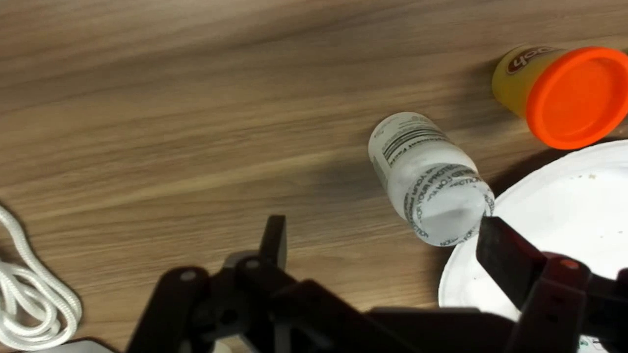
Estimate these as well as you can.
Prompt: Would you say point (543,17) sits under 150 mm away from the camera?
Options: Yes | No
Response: No

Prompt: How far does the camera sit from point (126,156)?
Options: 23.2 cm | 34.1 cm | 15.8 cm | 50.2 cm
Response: 23.2 cm

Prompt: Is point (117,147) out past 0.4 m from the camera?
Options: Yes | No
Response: No

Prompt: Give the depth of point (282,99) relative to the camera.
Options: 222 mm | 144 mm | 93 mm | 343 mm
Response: 222 mm

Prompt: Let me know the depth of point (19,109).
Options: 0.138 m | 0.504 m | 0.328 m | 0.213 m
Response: 0.213 m

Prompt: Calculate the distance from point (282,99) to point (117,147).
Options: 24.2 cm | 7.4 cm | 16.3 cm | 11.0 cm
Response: 11.0 cm

